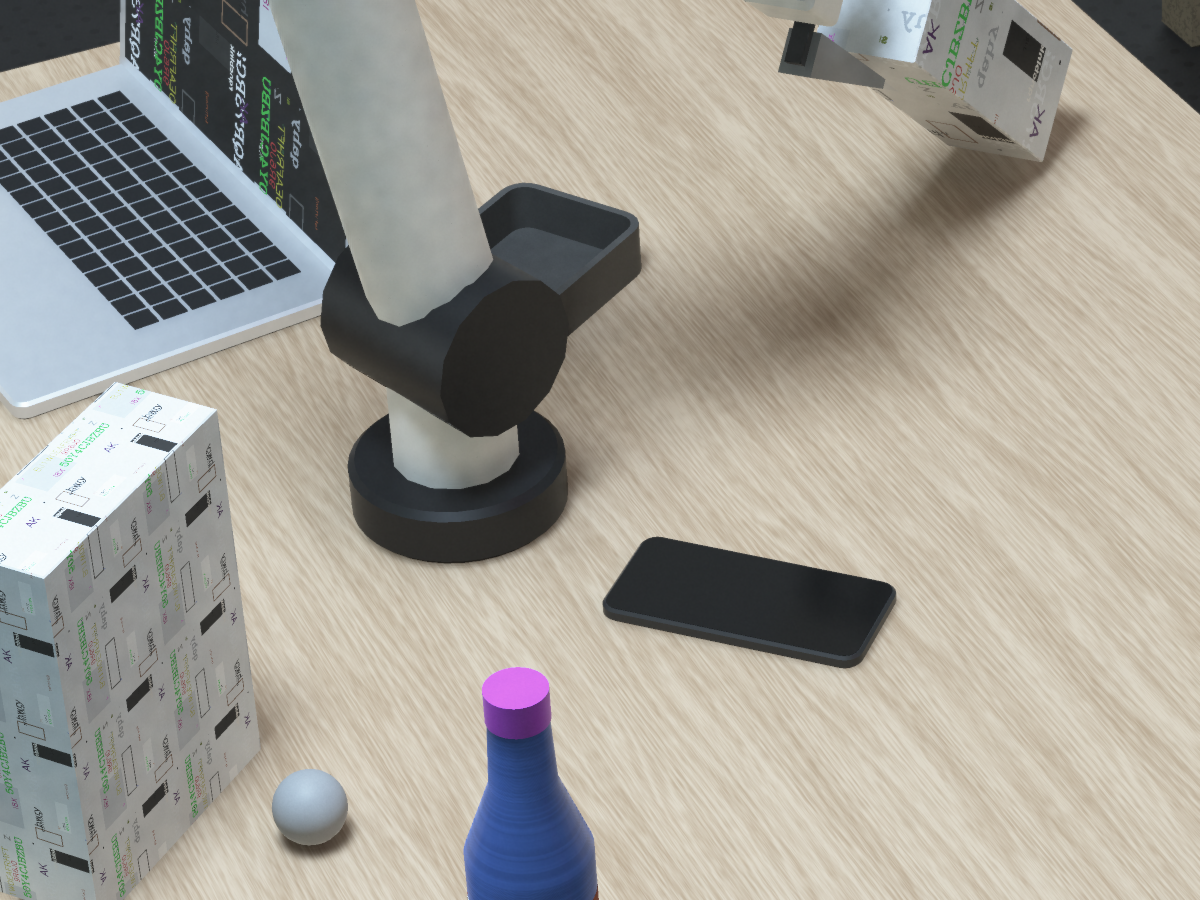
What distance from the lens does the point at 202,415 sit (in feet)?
6.909

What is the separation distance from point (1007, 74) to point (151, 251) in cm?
53.3

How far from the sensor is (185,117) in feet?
8.976

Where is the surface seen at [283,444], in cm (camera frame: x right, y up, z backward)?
(-18.3, 0.3, -246.3)

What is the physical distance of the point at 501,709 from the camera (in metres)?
1.883

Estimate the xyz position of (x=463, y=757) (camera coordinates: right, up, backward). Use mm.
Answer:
(-71, -160, -2221)

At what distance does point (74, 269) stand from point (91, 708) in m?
0.591

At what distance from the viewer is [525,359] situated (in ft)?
7.604

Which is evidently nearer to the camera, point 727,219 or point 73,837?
point 73,837

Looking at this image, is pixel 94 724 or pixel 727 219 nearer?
pixel 94 724

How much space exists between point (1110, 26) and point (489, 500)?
236.7 centimetres

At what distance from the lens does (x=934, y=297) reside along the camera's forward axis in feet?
8.371

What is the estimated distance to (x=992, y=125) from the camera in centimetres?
257.7

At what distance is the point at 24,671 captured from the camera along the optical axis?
204.8 cm

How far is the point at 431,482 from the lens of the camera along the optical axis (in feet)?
7.733

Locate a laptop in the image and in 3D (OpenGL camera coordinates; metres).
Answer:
[158, 206], at (-0.275, 0.152, -2.660)

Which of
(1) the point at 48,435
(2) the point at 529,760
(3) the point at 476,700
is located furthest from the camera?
(1) the point at 48,435

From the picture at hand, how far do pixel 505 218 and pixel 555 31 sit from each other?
0.258m

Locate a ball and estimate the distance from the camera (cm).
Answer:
(309, 807), 214.6 cm
